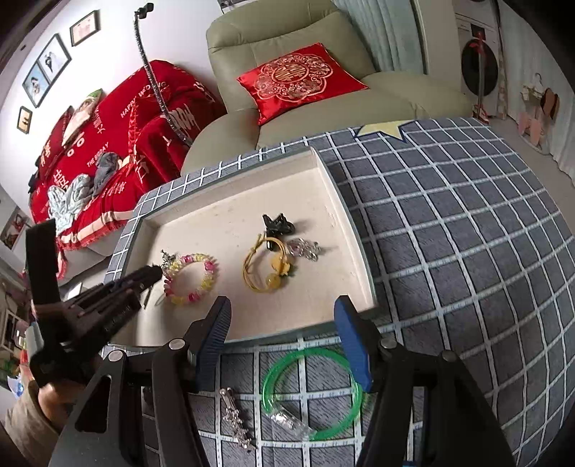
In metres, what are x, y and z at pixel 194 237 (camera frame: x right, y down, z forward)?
(-0.116, -0.010, 0.277)

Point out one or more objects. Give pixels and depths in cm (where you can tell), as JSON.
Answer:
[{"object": "silver clip", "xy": [235, 417], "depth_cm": 14.0}, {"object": "green bangle", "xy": [313, 388]}, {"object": "checked worktop", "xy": [449, 252], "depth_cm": 16.1}]

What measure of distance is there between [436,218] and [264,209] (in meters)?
0.196

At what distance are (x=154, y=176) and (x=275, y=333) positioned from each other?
876 mm

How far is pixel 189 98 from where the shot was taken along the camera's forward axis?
0.967 m

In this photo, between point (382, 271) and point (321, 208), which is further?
point (321, 208)

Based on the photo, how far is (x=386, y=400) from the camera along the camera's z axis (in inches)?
1.93

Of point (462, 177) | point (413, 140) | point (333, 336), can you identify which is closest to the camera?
point (333, 336)

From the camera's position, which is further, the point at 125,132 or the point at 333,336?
the point at 125,132

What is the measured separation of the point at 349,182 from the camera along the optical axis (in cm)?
24.7

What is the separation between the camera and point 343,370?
14.3 centimetres

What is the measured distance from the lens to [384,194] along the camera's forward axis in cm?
22.2

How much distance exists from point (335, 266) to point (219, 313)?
122 millimetres

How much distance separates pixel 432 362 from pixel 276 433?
0.443ft

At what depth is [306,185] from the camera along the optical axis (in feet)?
0.872

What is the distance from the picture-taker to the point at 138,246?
28.8 cm

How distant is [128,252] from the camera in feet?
0.880

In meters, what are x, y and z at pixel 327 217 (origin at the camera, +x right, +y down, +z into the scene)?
(0.049, -0.029, 0.227)
